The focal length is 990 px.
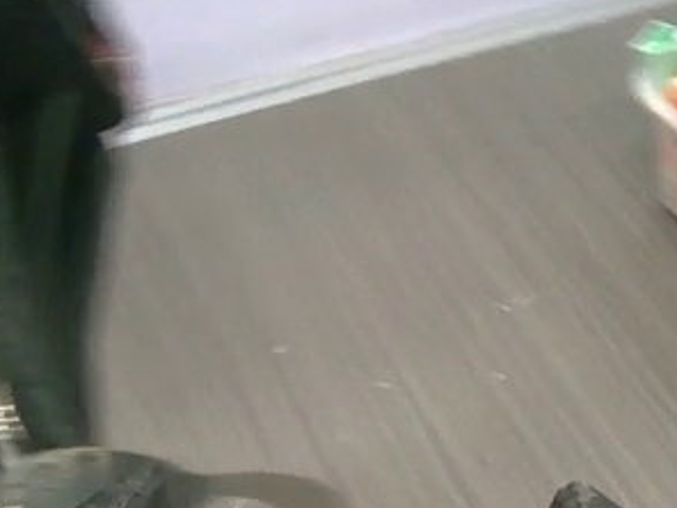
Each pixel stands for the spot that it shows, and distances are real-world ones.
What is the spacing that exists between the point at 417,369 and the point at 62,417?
1.406 ft

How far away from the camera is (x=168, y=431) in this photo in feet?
1.92

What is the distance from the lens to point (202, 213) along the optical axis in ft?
2.31

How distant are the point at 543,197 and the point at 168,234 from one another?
26.8 cm

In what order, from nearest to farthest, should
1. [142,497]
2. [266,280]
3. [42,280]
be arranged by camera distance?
[142,497]
[42,280]
[266,280]

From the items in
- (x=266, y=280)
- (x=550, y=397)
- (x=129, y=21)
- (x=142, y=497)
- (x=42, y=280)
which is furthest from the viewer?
(x=129, y=21)

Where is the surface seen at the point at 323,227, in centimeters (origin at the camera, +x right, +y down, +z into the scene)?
(-1.0, -1.7, 69.8)

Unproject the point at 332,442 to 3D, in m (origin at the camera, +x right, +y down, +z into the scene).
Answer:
(-0.003, 0.113, 0.581)

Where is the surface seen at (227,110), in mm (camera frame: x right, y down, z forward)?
(-84, -107, 780)

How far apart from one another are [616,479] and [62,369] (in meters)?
0.43

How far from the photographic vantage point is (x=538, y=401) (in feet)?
1.97

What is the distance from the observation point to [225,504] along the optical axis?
55.2 cm

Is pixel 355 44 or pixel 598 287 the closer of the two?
pixel 598 287

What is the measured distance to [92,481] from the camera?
210 mm

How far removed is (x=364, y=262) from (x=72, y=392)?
0.48 meters

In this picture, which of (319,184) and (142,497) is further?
(319,184)

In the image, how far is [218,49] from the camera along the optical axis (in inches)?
32.94

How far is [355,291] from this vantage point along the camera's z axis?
0.66 m

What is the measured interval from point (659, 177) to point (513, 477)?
288 millimetres

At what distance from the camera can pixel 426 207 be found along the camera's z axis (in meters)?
0.71

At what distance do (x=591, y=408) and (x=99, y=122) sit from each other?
437mm

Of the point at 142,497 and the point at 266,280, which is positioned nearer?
the point at 142,497

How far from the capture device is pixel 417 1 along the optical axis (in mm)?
883
